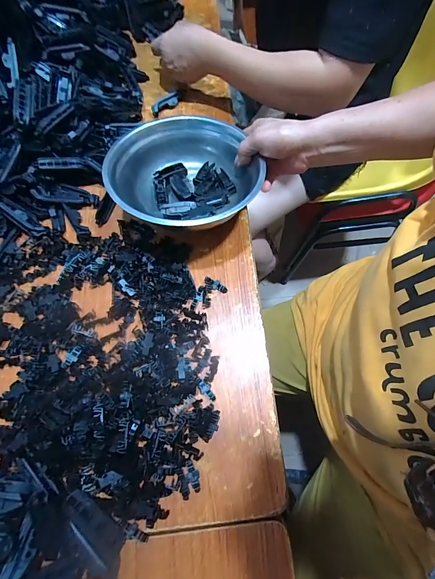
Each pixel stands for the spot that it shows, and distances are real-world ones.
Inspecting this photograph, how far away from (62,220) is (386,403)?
19.36 inches

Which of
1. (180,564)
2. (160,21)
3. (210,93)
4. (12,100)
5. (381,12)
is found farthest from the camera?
(160,21)

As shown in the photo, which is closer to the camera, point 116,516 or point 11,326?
point 116,516

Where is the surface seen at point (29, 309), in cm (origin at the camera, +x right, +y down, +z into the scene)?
(-24.4, 2.9, 41.6)

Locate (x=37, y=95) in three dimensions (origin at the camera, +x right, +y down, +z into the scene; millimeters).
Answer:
(-255, -279, 475)

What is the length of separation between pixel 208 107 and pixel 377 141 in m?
0.317

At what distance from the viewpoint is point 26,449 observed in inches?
12.72

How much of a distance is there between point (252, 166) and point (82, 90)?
0.322 meters

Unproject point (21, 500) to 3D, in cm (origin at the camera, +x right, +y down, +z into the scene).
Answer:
(-19.8, 22.0, 31.3)

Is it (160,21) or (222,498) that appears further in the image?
(160,21)

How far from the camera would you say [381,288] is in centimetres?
25.8

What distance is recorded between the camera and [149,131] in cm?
44.7

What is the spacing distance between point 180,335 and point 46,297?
0.631 feet

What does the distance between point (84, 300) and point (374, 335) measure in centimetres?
36.3

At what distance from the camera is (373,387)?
26.0 cm

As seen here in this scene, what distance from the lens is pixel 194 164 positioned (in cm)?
46.9

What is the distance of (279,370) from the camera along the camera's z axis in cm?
48.1

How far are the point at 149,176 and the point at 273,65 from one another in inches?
9.50

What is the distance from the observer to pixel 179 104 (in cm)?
55.3

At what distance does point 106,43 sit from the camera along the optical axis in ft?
1.930

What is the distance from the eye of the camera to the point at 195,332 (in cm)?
38.0

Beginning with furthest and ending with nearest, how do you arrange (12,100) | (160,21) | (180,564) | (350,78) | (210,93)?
1. (160,21)
2. (210,93)
3. (12,100)
4. (350,78)
5. (180,564)

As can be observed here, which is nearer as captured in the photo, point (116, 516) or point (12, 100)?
point (116, 516)
